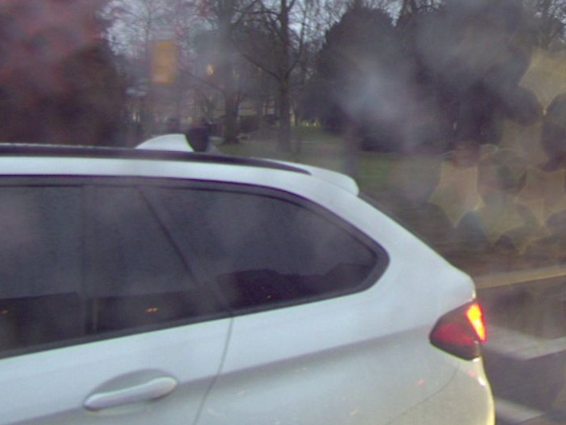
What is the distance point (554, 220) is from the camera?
10570 millimetres

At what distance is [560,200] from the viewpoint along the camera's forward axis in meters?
12.5

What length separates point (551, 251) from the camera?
9442mm

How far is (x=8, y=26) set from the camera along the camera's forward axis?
22831mm

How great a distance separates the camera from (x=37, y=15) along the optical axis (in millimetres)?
23424

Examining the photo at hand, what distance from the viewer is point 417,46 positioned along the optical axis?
158 ft
